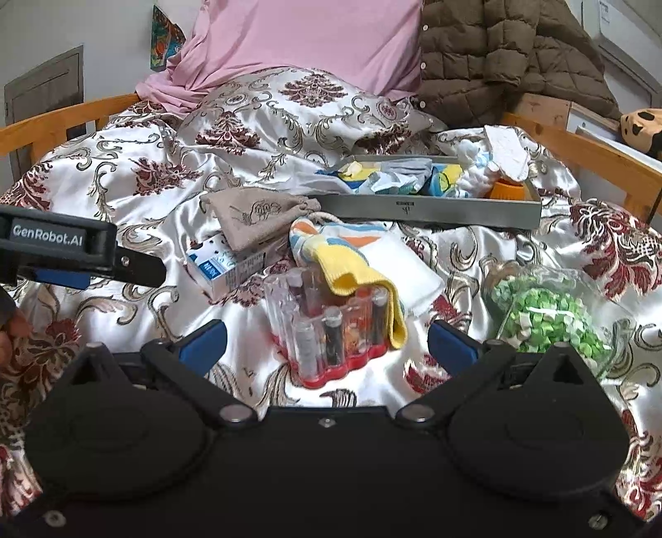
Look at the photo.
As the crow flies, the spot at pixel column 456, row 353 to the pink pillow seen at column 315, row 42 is 1197 mm.
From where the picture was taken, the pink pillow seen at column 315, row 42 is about 935 mm away.
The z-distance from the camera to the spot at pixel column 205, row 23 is 815 mm.
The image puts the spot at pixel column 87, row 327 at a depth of 220 mm.
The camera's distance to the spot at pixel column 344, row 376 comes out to 232 mm.
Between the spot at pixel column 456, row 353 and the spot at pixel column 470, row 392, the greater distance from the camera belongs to the spot at pixel column 456, row 353.
